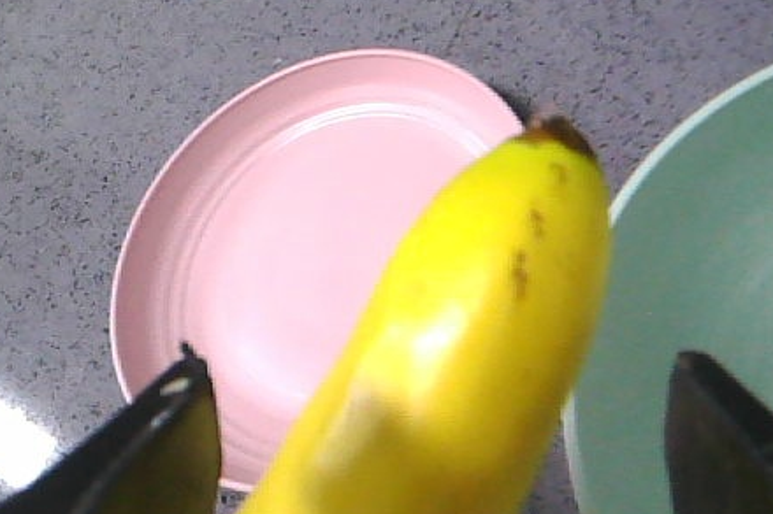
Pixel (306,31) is 0.0cm above the counter.
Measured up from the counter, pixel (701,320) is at 3.4cm.
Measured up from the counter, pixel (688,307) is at 4.0cm.
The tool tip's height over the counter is 19.3cm.
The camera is 30.2cm above the counter.
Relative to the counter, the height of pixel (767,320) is 2.1cm.
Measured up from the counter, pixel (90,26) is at 0.0cm.
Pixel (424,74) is 2.4cm above the counter.
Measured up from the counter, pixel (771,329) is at 1.9cm.
